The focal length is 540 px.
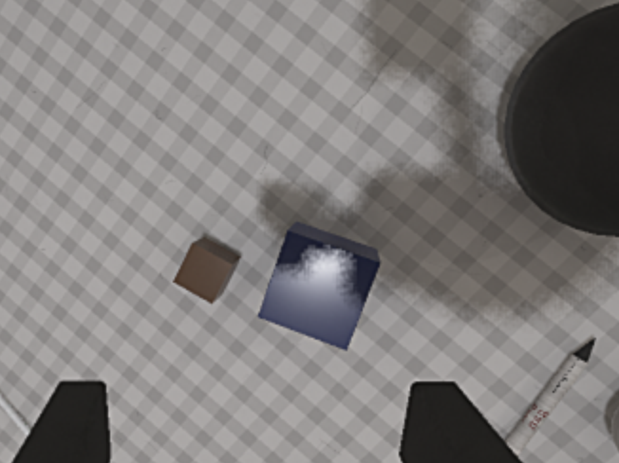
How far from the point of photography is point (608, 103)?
12.09 inches

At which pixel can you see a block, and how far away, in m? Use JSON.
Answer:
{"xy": [319, 285], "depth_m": 0.281}

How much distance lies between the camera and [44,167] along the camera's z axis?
33.6cm

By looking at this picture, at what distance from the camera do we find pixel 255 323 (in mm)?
338

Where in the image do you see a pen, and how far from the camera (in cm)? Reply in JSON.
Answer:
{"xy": [549, 397], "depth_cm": 32.1}

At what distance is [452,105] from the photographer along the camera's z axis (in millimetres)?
316

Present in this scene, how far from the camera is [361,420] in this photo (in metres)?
0.340

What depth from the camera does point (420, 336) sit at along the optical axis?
33.1 cm

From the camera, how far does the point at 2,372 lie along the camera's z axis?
35.5 cm

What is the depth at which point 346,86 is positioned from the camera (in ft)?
1.044
